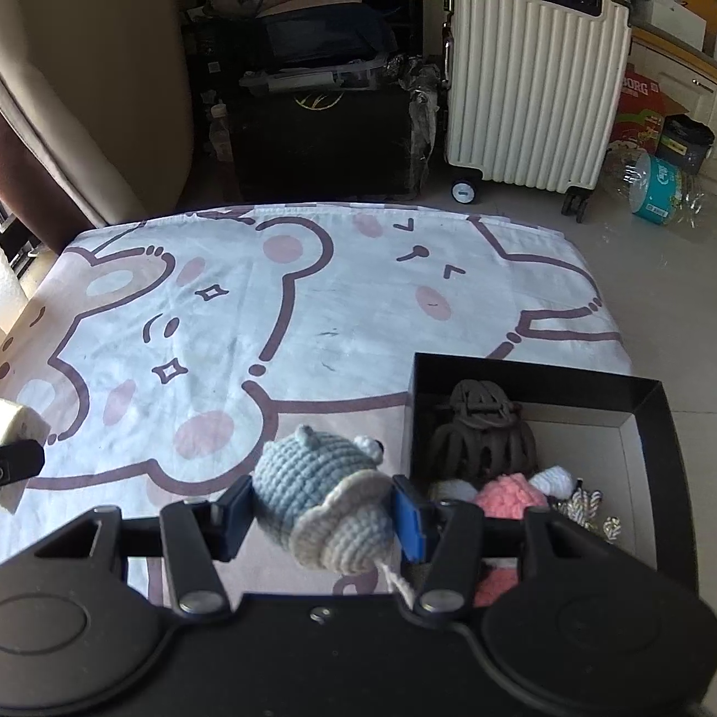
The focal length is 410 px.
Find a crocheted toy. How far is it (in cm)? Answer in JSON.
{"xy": [321, 488], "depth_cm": 11.8}
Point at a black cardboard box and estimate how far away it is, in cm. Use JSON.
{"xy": [603, 427], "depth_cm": 28.4}
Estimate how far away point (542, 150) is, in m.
0.646
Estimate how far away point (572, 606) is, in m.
0.048
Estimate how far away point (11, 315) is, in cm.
44.7
